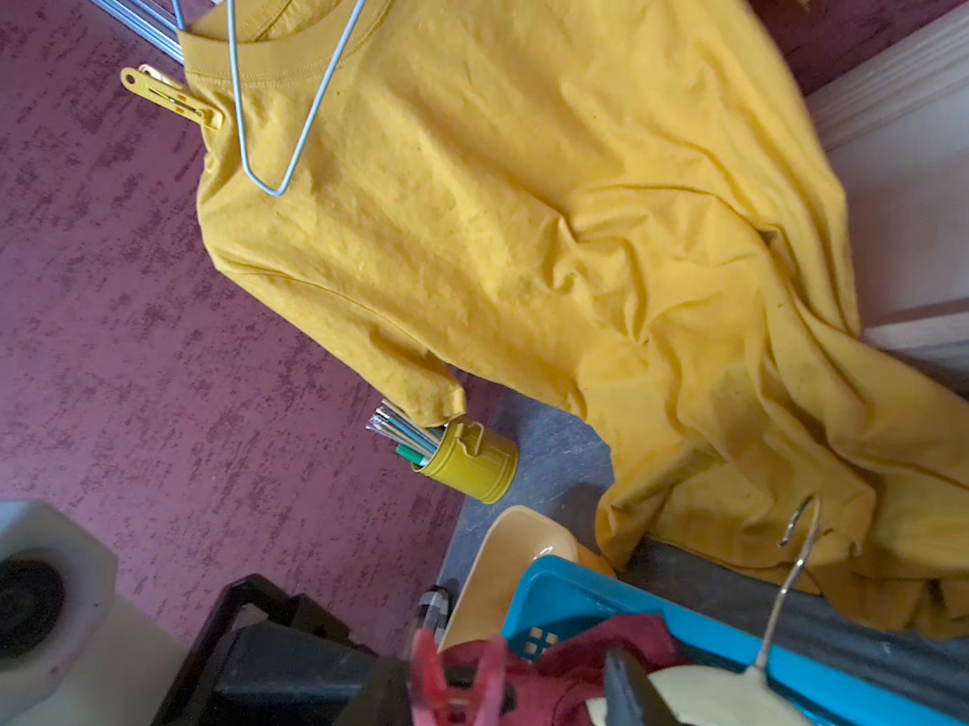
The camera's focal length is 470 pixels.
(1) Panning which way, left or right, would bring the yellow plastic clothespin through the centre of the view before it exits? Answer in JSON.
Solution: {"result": "left"}
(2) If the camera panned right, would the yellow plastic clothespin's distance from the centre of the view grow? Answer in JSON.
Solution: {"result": "yes"}
